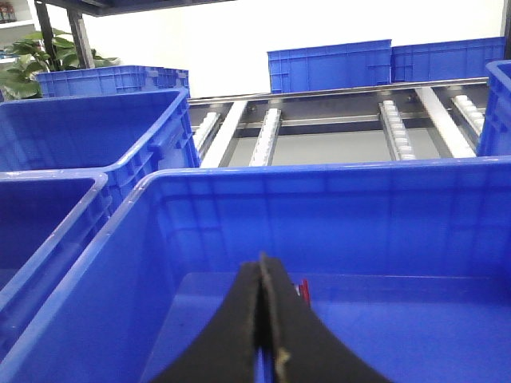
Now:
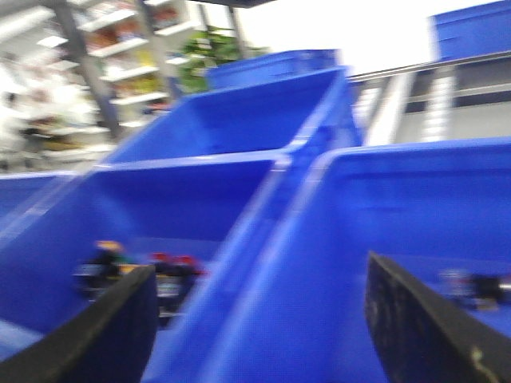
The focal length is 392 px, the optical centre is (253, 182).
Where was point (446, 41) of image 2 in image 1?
[278, 76]
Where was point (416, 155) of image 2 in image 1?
[229, 179]
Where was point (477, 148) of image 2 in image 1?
[277, 174]
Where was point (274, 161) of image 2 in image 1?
[95, 180]
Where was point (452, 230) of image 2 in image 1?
[262, 246]
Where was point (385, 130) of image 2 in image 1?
[218, 152]
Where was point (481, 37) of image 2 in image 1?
[305, 76]
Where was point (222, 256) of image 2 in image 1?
[10, 288]
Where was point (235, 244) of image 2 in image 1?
[29, 273]
